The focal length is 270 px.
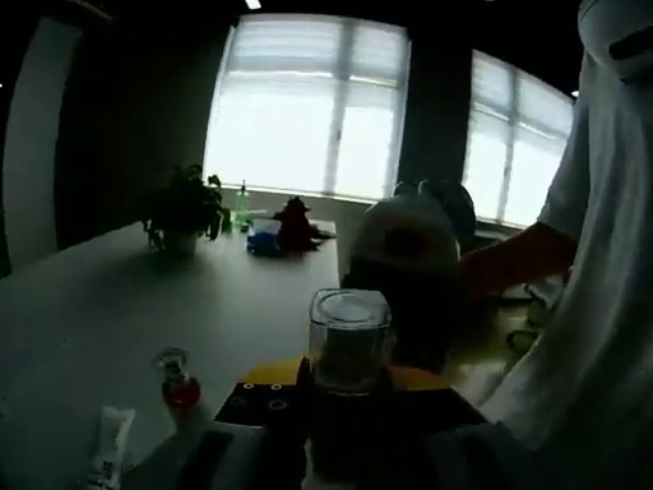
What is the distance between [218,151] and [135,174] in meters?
0.979

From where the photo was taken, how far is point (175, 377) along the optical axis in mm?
215

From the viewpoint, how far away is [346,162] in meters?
2.386

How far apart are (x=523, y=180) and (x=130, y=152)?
4269mm

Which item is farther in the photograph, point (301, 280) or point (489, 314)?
point (489, 314)

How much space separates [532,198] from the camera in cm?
242.5

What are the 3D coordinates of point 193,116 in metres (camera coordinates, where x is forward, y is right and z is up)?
(2.143, -1.285, 1.204)

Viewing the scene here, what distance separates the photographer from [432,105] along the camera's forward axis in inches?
84.77

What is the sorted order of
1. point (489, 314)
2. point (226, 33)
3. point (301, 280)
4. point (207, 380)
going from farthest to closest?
1. point (489, 314)
2. point (226, 33)
3. point (301, 280)
4. point (207, 380)

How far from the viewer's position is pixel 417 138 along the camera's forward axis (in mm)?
2239

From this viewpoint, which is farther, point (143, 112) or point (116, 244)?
point (143, 112)

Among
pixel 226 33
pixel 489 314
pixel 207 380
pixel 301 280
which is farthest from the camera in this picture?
pixel 489 314

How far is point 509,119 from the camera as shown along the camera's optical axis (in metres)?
2.186

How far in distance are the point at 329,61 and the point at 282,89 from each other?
0.520 metres

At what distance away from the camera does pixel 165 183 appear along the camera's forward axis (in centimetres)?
229.6

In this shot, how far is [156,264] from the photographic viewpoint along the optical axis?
81.6 cm

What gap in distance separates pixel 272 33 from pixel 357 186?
1.799 m

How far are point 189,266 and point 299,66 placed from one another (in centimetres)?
215.9

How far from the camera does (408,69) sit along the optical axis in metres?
2.063

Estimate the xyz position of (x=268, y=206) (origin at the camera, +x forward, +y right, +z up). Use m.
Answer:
(2.423, -0.533, 0.354)

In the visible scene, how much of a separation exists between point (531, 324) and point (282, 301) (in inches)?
110.93

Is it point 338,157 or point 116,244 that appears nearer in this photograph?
point 116,244

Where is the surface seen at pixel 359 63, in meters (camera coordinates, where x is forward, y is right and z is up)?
(2.116, 0.278, 1.705)
